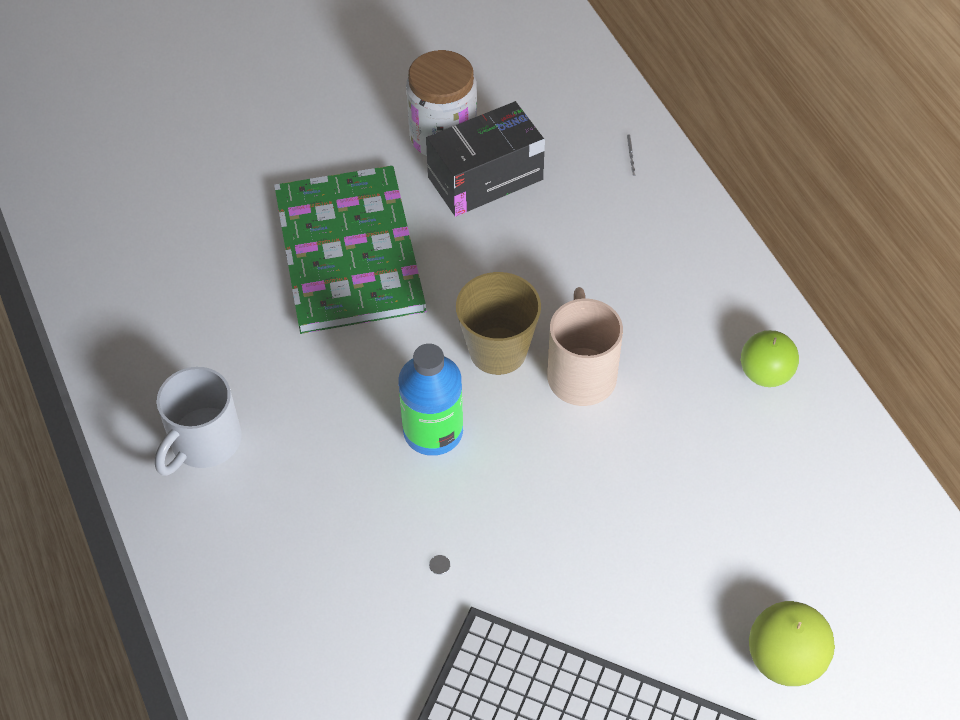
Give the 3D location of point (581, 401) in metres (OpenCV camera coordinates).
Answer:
(0.108, 0.044, 1.580)

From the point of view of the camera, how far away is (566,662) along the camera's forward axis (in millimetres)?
1407

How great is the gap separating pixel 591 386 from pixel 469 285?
0.167 meters

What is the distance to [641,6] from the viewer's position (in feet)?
7.938

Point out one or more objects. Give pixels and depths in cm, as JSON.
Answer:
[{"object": "cup", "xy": [498, 318], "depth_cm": 162.9}, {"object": "bottle", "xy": [431, 401], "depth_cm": 147.2}]

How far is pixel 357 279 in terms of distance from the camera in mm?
1663

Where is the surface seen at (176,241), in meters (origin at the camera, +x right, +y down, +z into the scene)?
(-0.350, -0.136, 1.716)

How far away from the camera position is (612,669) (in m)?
1.406

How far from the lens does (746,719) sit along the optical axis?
4.521ft

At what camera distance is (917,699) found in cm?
140.2

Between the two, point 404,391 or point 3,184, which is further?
point 3,184

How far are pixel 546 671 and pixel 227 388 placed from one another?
42.7cm

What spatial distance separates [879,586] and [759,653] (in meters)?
0.170

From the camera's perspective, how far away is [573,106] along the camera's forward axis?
1829 mm

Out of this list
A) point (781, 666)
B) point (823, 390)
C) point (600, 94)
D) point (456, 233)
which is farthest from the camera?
point (600, 94)

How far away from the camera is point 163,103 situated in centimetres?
183.7

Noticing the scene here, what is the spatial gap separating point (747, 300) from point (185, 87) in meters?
0.743

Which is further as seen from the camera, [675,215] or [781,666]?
[675,215]
